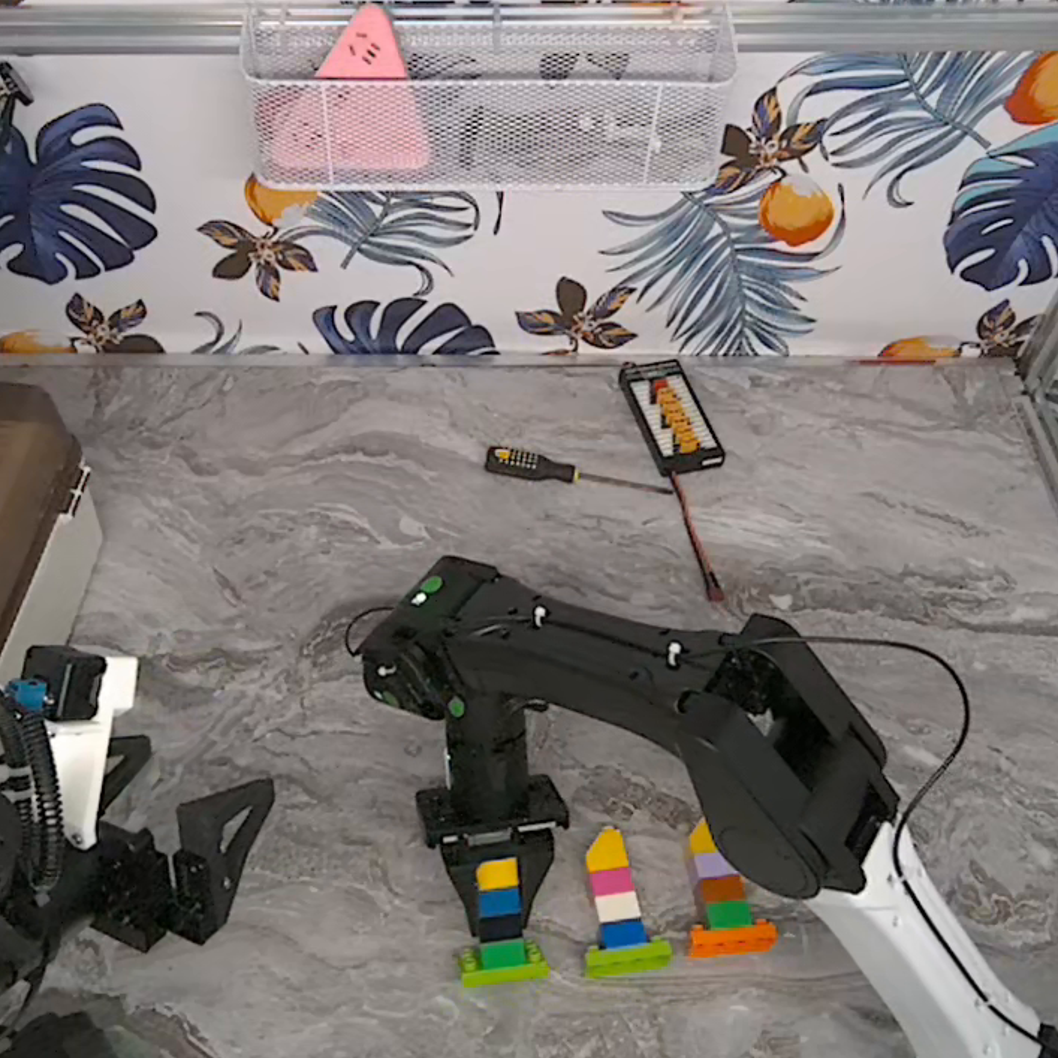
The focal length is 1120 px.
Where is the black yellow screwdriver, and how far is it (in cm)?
(499, 457), 111.7 cm
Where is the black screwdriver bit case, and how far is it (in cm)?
(681, 434), 114.8 cm
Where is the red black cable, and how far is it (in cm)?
(684, 500), 111.1 cm
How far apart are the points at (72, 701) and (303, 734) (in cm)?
45.6
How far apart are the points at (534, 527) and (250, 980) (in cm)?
48.0
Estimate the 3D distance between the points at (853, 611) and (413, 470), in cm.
44.4
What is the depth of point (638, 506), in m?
1.114
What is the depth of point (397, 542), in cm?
108.5
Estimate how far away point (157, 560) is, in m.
1.070
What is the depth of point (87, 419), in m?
1.186
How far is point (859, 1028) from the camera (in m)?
0.813
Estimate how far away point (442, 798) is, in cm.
81.3
